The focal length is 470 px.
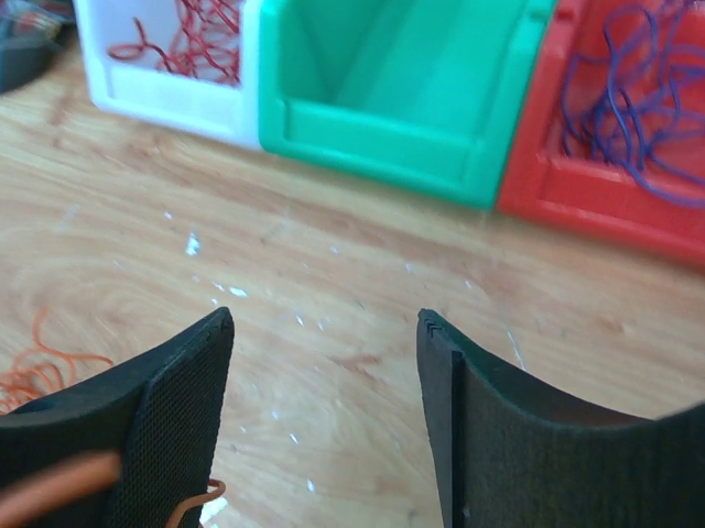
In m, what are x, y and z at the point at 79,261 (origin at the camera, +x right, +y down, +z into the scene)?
(-0.160, -0.002, 0.273)

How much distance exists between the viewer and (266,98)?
8.94 inches

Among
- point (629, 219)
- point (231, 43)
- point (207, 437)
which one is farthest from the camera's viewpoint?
point (231, 43)

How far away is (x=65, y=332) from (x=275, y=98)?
171 millimetres

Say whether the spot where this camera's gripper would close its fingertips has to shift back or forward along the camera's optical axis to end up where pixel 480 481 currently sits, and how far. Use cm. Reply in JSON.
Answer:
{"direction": "back", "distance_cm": 6.4}

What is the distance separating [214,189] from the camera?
0.275 m

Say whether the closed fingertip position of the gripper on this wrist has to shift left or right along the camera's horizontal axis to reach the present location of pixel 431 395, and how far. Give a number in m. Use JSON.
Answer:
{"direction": "right", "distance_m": 0.030}

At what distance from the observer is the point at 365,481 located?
199mm

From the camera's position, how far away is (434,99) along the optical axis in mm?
268

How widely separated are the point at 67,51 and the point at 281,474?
34.8 cm

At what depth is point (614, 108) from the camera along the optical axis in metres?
0.225

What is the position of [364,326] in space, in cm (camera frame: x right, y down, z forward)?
(0.5, 3.0, 22.6)

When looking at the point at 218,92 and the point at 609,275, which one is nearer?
the point at 609,275

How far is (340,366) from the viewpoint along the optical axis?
0.723ft

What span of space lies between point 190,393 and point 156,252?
0.178 metres

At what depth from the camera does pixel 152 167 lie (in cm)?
29.1

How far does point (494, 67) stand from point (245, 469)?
0.812ft

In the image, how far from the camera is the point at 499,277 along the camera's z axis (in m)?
0.223

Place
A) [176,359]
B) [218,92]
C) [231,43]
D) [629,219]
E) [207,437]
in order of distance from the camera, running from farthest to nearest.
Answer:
[231,43] > [218,92] > [629,219] > [207,437] > [176,359]

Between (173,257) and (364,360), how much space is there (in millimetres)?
123

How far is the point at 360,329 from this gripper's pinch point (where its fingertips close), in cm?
7.9

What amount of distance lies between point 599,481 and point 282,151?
0.697 ft

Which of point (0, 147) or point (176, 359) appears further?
point (0, 147)

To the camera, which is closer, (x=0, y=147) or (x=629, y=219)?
(x=629, y=219)

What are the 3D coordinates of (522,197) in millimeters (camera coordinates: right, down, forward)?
(71, -28, 197)

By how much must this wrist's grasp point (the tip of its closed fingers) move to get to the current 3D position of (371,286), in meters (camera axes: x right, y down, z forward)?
(0.018, -0.008, 0.084)

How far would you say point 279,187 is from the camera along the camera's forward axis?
267 mm
